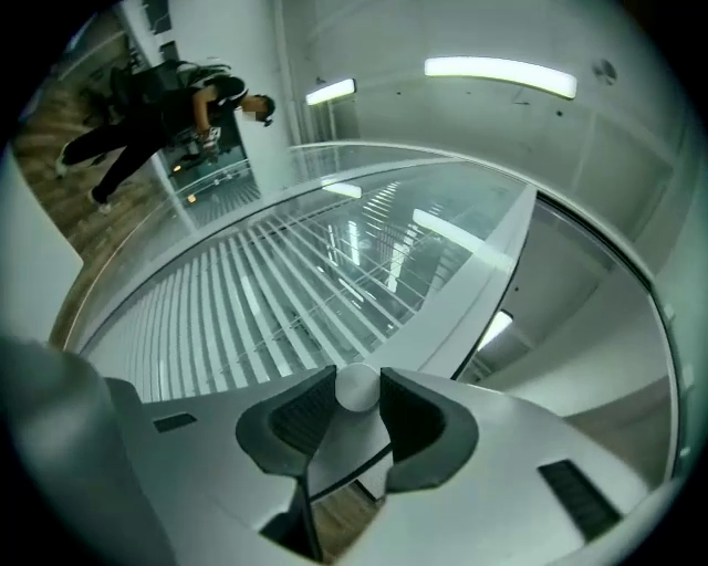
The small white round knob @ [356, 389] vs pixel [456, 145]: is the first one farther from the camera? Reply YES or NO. NO.
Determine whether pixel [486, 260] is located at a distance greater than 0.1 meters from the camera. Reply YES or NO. YES.
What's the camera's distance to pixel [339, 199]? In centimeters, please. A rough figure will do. Approx. 36 centimeters.
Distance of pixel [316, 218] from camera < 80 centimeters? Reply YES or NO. YES.
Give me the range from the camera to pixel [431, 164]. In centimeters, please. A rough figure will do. Approx. 60 centimeters.
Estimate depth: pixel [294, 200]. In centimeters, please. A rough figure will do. Approx. 37 centimeters.
